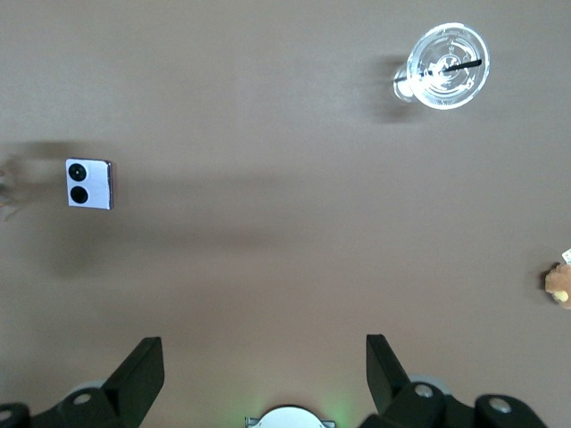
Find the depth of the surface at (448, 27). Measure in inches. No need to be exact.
About 16 in.
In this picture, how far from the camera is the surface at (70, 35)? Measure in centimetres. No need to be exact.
About 55 cm.
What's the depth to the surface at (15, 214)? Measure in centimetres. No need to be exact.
About 63 cm.
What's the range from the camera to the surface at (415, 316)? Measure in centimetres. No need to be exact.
About 65 cm.
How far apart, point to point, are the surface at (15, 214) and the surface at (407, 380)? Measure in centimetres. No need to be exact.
About 75 cm.
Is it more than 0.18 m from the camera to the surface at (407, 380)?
No.
